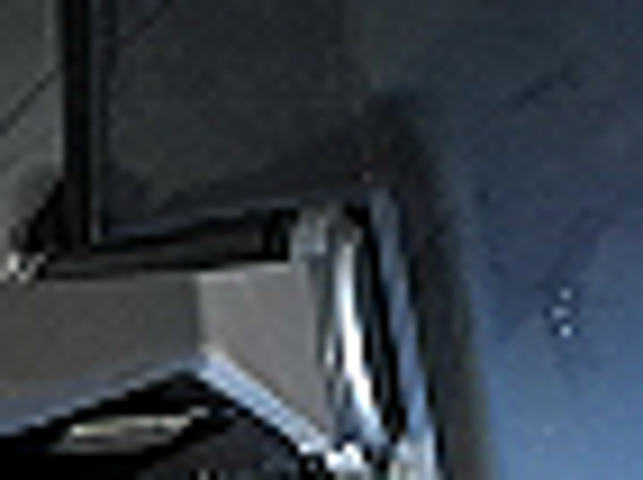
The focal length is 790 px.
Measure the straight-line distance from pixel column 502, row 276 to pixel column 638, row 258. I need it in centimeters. 6.0cm
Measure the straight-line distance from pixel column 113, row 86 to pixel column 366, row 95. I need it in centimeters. 18.3cm
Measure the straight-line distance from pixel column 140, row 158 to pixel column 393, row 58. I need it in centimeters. 17.1cm
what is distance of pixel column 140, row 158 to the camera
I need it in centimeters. 48.8cm
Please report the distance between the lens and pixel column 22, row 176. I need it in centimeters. 48.0cm
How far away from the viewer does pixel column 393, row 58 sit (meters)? 0.424m
